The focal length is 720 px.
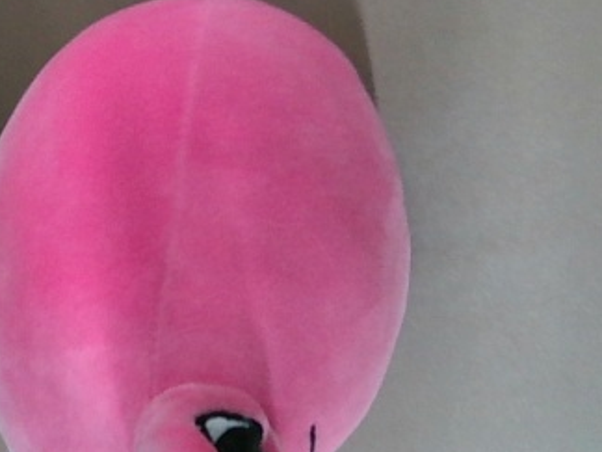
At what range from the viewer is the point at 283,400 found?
0.161m

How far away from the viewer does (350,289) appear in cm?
17.8

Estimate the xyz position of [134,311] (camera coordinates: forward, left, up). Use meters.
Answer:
(0.154, 0.036, -0.019)

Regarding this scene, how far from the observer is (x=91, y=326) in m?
0.154

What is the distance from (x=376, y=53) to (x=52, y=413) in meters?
0.161

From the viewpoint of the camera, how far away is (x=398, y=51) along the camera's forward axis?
0.252 metres

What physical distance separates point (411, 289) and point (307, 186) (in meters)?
0.142

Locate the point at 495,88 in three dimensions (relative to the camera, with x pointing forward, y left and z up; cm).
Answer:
(25.6, -6.6, 4.7)

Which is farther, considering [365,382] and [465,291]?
[465,291]

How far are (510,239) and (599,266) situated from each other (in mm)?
38

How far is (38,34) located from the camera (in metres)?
0.257

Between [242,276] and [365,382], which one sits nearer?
[242,276]

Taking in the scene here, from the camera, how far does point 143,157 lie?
0.165m

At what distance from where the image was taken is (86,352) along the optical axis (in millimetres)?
153

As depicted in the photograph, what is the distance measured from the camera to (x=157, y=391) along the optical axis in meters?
0.146

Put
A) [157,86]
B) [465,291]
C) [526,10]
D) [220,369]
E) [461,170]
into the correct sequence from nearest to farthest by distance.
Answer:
1. [220,369]
2. [157,86]
3. [526,10]
4. [461,170]
5. [465,291]

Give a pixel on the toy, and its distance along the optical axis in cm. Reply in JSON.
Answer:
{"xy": [184, 250], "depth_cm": 16.0}
